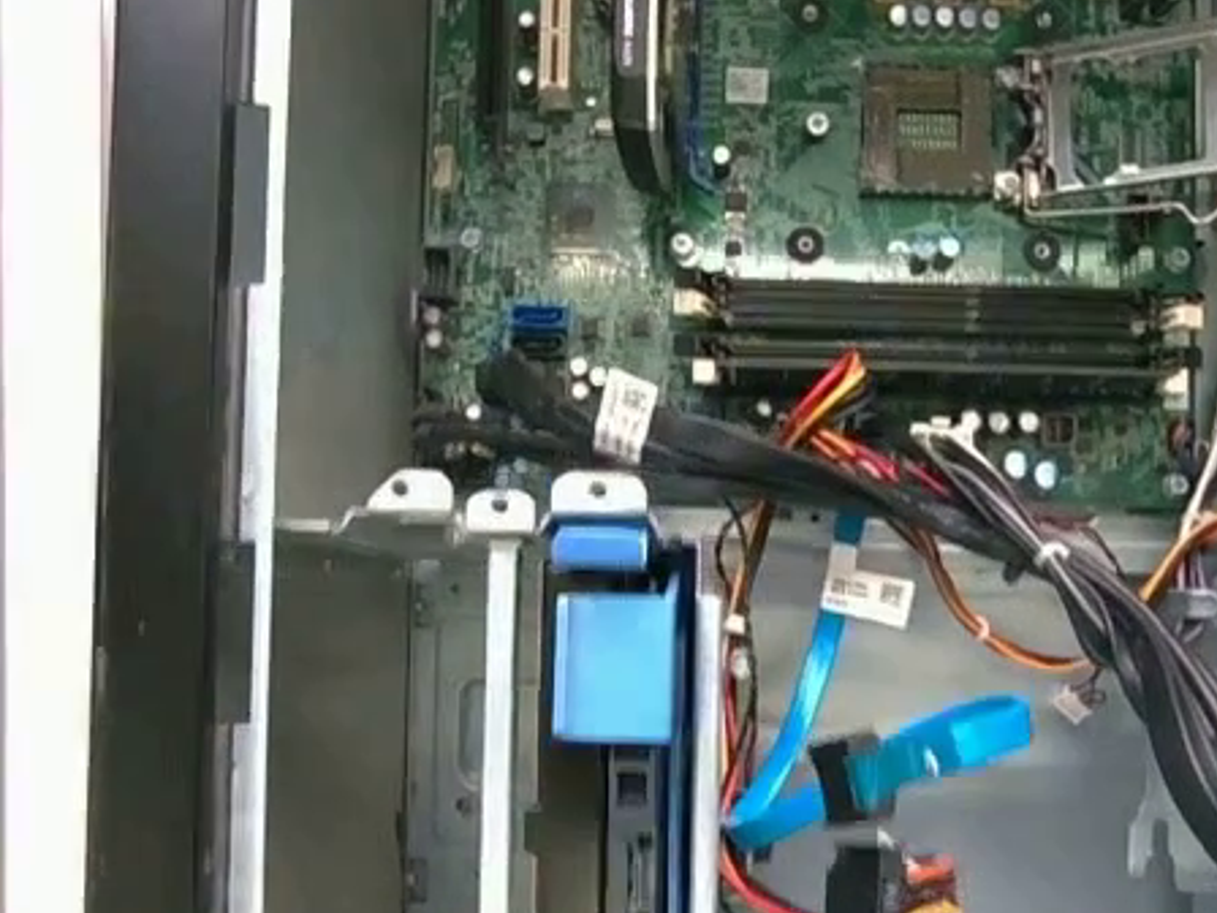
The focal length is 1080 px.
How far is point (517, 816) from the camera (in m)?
0.202
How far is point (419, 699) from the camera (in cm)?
34.8
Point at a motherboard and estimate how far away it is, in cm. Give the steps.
Position in the image: (742, 145)
Opposite edges: (427, 177), (1204, 211)
Apparent size = sqrt((1204 - 427)^2 + (211 - 177)^2) = 778 px
Physical size: about 23.9 cm
Depth = focal length * physical size / apparent size = 1080 * 23.9 / 778 = 33.2 cm
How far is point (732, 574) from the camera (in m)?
0.296
